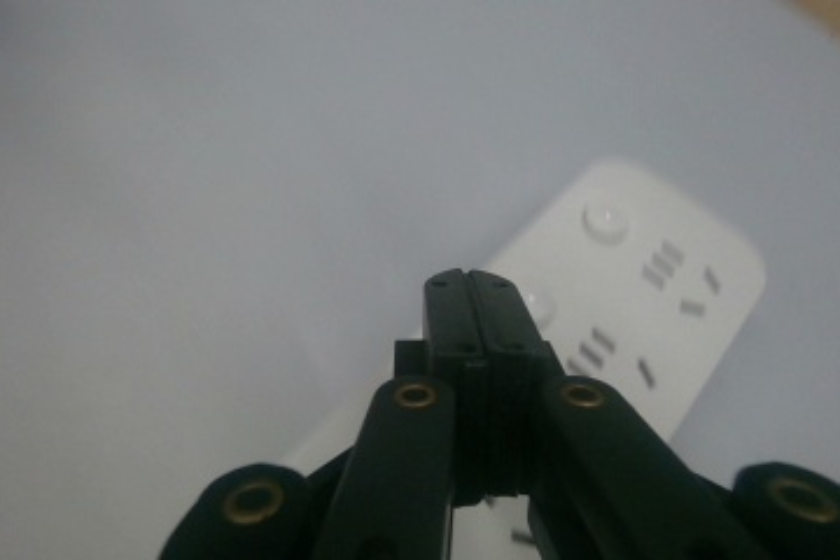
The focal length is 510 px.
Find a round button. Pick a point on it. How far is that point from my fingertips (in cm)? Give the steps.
Where the fingertips would meet: at (450, 309), depth: about 11.2 cm
Round button: at (605, 220), depth: about 16.2 cm
Ahead = object depth - fingertip depth = 16.2 - 11.2 = 5.0 cm
Right of the fingertips: about 5.4 cm
Down from the fingertips: about -2.5 cm
Total distance = sqrt(ahead^2 + right^2 + down^2) = sqrt(5.0^2 + 5.4^2 + (-2.5)^2) = 7.8 cm
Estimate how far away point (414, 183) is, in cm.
20.2
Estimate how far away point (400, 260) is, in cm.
18.4
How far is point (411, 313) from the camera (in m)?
0.174
